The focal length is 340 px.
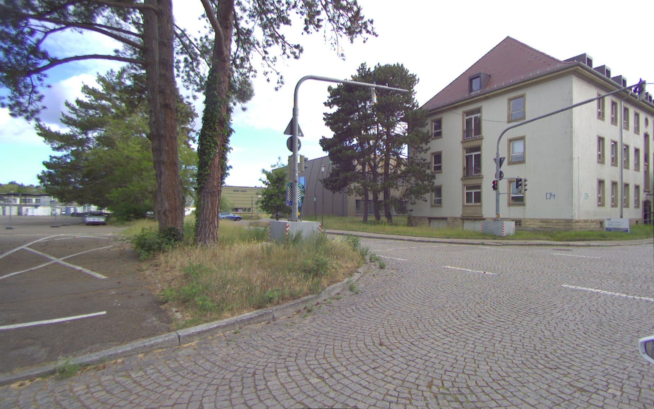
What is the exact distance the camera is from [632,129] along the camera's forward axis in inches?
1304

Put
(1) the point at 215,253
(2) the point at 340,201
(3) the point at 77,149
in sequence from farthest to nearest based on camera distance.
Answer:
(2) the point at 340,201, (3) the point at 77,149, (1) the point at 215,253

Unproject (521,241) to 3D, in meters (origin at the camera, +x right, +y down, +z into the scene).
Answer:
(10.21, 1.75, 17.82)

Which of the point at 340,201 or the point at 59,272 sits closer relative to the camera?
the point at 59,272

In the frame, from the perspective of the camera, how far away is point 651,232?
23.8 meters

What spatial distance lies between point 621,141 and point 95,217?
171 feet

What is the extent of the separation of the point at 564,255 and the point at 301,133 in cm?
1006

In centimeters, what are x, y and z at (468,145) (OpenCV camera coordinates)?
(1416, -600, 3427)

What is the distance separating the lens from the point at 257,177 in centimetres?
4051

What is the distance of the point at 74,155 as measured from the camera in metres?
36.7

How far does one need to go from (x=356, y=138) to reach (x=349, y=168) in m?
4.74

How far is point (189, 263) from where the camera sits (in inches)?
305

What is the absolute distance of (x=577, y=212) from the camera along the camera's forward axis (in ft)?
85.5

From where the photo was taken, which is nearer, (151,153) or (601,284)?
(601,284)

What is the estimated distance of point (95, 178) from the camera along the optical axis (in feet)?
125

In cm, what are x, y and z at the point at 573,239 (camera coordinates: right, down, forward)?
(1381, 175, 1901)

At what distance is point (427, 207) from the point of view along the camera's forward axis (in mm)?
36592

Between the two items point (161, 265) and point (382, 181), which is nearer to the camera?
point (161, 265)

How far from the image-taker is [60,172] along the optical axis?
118ft

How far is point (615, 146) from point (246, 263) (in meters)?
36.8

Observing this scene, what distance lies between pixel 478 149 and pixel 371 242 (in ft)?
70.0

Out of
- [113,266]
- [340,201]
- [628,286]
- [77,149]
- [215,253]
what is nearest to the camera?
[628,286]

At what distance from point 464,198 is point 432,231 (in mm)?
15206
